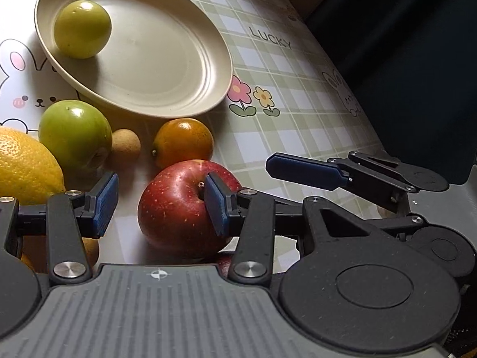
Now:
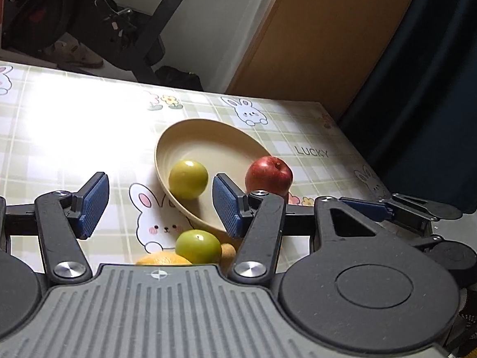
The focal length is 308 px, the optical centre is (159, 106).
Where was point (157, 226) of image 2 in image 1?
[26, 97]
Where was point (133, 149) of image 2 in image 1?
[21, 0]
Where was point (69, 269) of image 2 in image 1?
on the gripper
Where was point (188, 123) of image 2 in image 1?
out of view
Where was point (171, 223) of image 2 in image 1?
[48, 94]
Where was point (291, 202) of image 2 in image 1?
[238, 89]
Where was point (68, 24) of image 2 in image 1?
out of view
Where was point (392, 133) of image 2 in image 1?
[369, 42]
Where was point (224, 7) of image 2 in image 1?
out of view
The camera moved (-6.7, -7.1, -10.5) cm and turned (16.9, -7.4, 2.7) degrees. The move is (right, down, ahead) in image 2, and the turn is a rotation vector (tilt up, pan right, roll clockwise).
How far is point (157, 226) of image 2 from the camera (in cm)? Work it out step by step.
In image 1: (26, 97)
Lens distortion: too large to triangulate
Depth by eye ≈ 32.2 cm
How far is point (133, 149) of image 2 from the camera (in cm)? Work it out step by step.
In image 1: (21, 0)
Lens distortion: too large to triangulate
Depth by eye ≈ 40.6 cm
